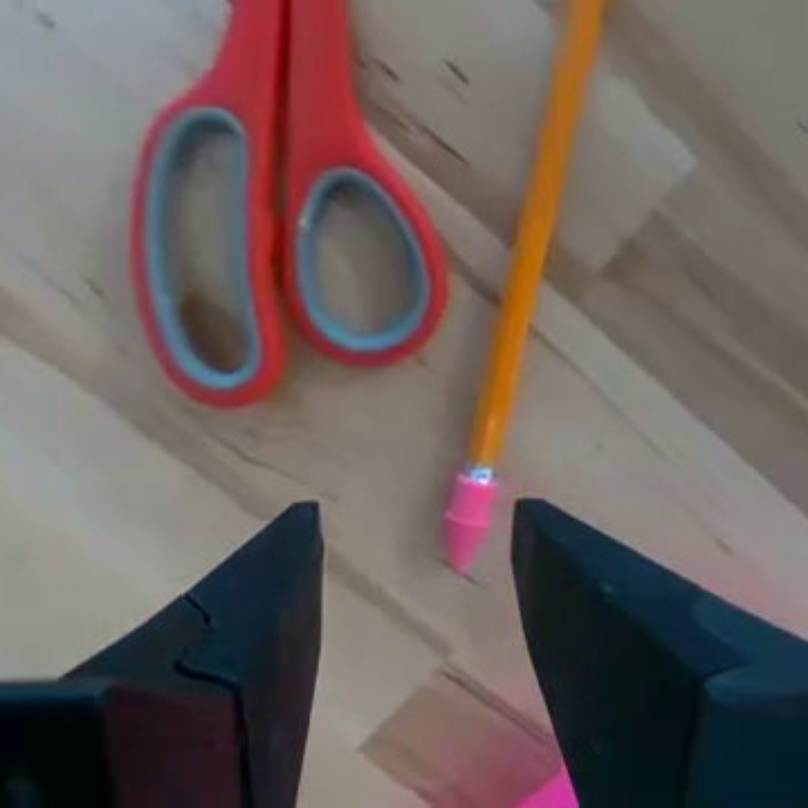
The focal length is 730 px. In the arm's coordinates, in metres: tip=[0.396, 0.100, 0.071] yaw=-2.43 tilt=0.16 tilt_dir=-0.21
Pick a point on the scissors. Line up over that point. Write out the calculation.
Scissors: pixel (272, 97)
Going straight down, the gripper lands at: (431, 412)
Error right in the image ≈ -0.037 m
Error up in the image ≈ 0.073 m
Image right, in the arm's axes = (cos(yaw), sin(yaw)) = (cos(-2.43), sin(-2.43)) = (-0.757, -0.653)
Image up, in the arm's axes = (-sin(yaw), cos(yaw)) = (0.653, -0.757)
Move = error right × image right + error up × image up = -0.037 × (-0.757, -0.653) + 0.073 × (0.653, -0.757) = (0.076, -0.031) m
New position = tip + move = (0.396, 0.100) + (0.076, -0.031) = (0.472, 0.069) m
Length of the move = √(0.076² + (-0.031)²) = 0.082 m
Lined up already (within 0.02 m)? 0.082 ≥ 0.02, so no
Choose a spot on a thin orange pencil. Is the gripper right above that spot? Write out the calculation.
Thin orange pencil: pixel (467, 517)
Going straight down, the gripper lands at: (431, 412)
Error right in the image ≈ 0.010 m
Error up in the image ≈ -0.027 m
Image right, in the arm's axes = (cos(yaw), sin(yaw)) = (cos(-2.43), sin(-2.43)) = (-0.757, -0.653)
Image up, in the arm's axes = (-sin(yaw), cos(yaw)) = (0.653, -0.757)
Move = error right × image right + error up × image up = 0.010 × (-0.757, -0.653) + (-0.027) × (0.653, -0.757) = (-0.025, 0.014) m
New position = tip + move = (0.396, 0.100) + (-0.025, 0.014) = (0.371, 0.114) m
Length of the move = √((-0.025)² + 0.014²) = 0.029 m
Lined up (within 0.02 m)? 0.029 ≥ 0.02, so no
